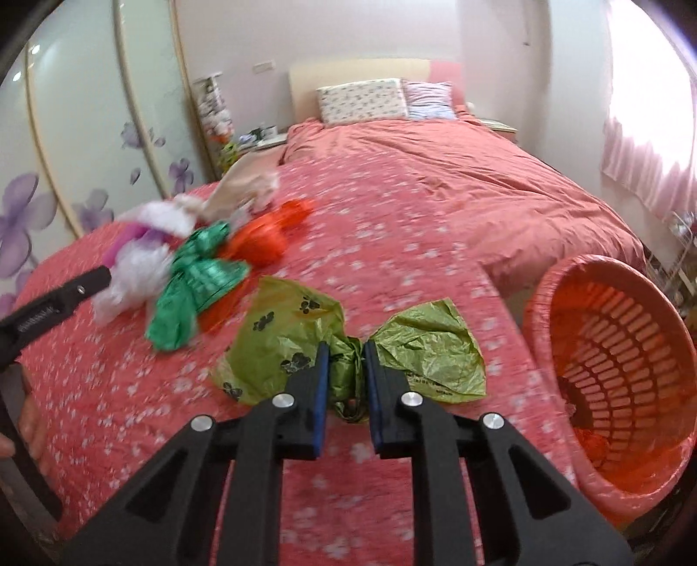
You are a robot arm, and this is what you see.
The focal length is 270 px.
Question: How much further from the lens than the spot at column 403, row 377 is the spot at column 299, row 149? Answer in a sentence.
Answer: Depth-wise, the spot at column 299, row 149 exceeds the spot at column 403, row 377 by 1.37 metres.

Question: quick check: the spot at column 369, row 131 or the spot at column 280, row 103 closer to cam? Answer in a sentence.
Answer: The spot at column 369, row 131 and the spot at column 280, row 103 differ in depth, and the closer of them is the spot at column 369, row 131.

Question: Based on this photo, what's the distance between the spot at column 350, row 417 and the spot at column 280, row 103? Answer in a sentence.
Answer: The real-world distance between the spot at column 350, row 417 and the spot at column 280, row 103 is approximately 2.45 metres.

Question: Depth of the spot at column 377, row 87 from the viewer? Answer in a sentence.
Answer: From the viewpoint of this photo, the spot at column 377, row 87 is 1.68 metres away.

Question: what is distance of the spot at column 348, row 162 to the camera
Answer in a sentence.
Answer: The spot at column 348, row 162 lies at roughly 0.41 metres from the camera.

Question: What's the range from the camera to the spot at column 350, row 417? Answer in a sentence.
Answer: Relative to the camera, the spot at column 350, row 417 sits at a depth of 0.11 metres.

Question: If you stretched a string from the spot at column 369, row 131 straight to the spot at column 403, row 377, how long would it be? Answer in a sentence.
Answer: Going straight from the spot at column 369, row 131 to the spot at column 403, row 377 covers 1.84 metres.

